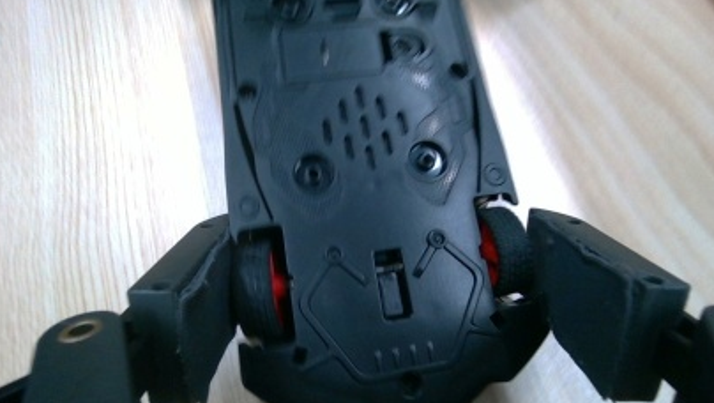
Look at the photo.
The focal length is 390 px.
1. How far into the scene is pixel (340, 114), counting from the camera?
8.6 cm.
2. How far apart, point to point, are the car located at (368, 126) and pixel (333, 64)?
1.7 cm.
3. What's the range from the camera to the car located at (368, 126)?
8.6 cm.
